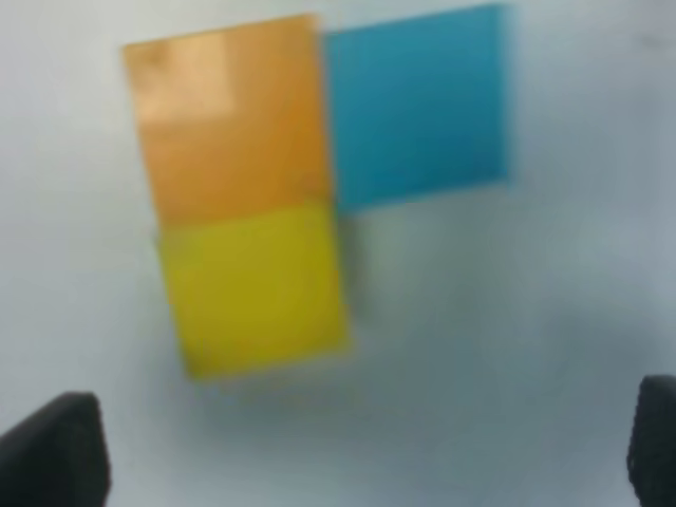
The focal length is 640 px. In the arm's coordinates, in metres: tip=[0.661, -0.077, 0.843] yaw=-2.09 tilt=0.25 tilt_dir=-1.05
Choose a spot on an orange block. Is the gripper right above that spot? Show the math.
Orange block: at (228, 100)
Going straight down, the gripper lands at: (311, 317)
Error right in the picture ≈ -0.022 m
Error up in the picture ≈ 0.060 m
Picture right, in the arm's axes = (cos(yaw), sin(yaw)) = (cos(-2.09), sin(-2.09)) = (-0.496, -0.868)
Picture up, in the arm's axes = (-sin(yaw), cos(yaw)) = (0.868, -0.496)
Move = error right · picture right + error up · picture up = -0.022 · (-0.496, -0.868) + 0.060 · (0.868, -0.496) = (0.063, -0.011) m
New position = tip + move = (0.661, -0.077) + (0.063, -0.011) = (0.724, -0.088) m
Length of the move = √(0.063² + (-0.011)²) = 0.064 m
Lined up (within 0.02 m)? 0.064 ≥ 0.02, so no
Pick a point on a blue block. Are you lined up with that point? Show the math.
Blue block: at (416, 85)
Going straight down, the gripper lands at: (311, 317)
Error right in the picture ≈ 0.030 m
Error up in the picture ≈ 0.065 m
Picture right, in the arm's axes = (cos(yaw), sin(yaw)) = (cos(-2.09), sin(-2.09)) = (-0.496, -0.868)
Picture up, in the arm's axes = (-sin(yaw), cos(yaw)) = (0.868, -0.496)
Move = error right · picture right + error up · picture up = 0.030 · (-0.496, -0.868) + 0.065 · (0.868, -0.496) = (0.042, -0.058) m
New position = tip + move = (0.661, -0.077) + (0.042, -0.058) = (0.703, -0.135) m
Length of the move = √(0.042² + (-0.058)²) = 0.072 m
Lined up (within 0.02 m)? 0.072 ≥ 0.02, so no
